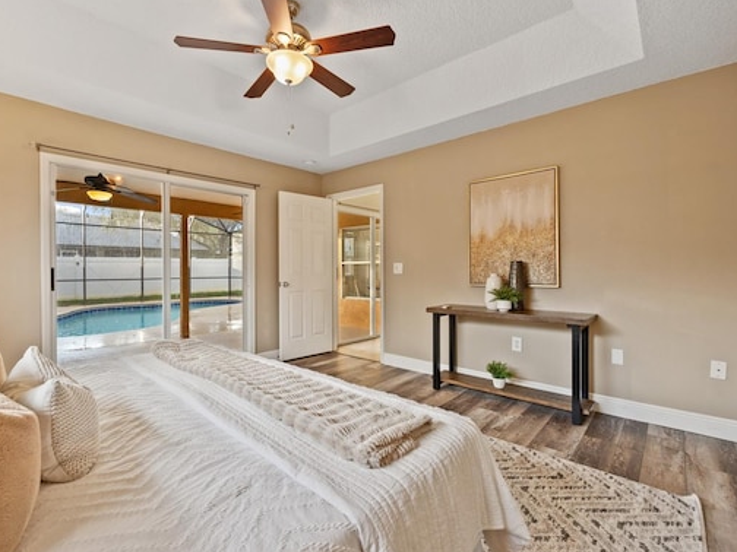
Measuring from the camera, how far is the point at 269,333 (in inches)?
168

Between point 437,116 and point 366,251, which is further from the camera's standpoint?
point 366,251

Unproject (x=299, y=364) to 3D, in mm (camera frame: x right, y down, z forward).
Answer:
(-859, 1053, 4222)

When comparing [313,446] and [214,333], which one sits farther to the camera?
[214,333]

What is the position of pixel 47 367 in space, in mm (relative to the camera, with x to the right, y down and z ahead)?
(-1167, 331, 1184)

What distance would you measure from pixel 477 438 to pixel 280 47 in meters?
2.33

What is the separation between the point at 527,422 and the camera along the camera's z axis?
2800mm

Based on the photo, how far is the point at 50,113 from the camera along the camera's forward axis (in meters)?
2.61

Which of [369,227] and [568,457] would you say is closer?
[568,457]

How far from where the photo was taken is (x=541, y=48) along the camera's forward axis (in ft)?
9.08

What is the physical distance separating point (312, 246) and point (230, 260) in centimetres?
105

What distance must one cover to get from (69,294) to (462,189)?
3.78m

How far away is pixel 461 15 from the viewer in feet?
8.40

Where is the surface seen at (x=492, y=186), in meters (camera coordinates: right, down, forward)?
(1.15, -0.86, 3.56)

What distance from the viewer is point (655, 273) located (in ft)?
9.47

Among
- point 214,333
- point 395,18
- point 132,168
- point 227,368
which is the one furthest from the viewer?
point 214,333

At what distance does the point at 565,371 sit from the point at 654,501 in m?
1.41

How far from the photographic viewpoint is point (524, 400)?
10.2ft

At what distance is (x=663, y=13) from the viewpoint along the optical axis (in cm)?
211

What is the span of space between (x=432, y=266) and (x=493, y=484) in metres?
2.80

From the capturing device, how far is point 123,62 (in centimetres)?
248

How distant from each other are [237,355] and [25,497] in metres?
1.29

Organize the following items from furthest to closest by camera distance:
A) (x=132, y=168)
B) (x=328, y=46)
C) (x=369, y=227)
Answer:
(x=369, y=227) > (x=132, y=168) > (x=328, y=46)
